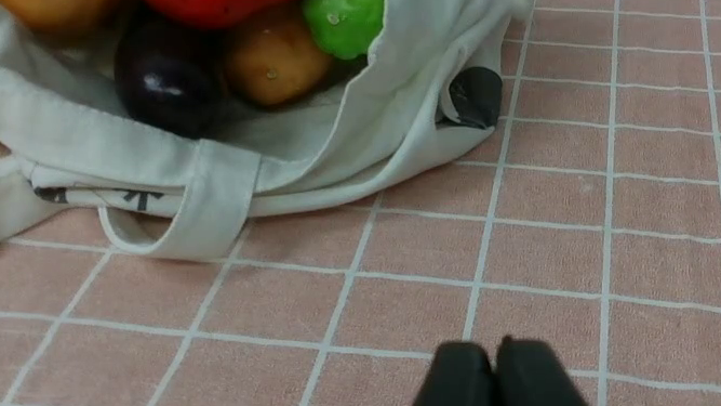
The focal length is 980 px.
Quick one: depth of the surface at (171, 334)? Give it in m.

Maybe 0.362 m.

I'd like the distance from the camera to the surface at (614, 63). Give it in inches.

Maybe 19.9 in.

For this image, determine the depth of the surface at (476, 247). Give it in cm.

It's 39.3 cm away.

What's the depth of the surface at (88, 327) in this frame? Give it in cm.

Somewhere near 36.5 cm.

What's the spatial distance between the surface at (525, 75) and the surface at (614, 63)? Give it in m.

Roughly 0.050 m.

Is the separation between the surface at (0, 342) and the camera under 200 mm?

No

